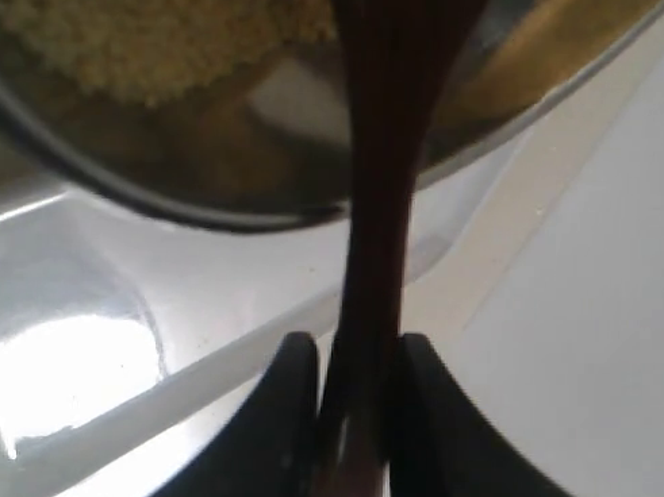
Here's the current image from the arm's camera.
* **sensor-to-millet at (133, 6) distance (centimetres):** 6.6
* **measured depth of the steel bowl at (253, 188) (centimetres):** 8.4
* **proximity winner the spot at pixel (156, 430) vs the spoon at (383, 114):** spoon at (383, 114)
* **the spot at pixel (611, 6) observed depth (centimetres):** 11.5
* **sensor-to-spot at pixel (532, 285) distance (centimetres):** 58.8
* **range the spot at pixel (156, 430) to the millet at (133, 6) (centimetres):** 27.2
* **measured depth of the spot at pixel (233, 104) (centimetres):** 9.3
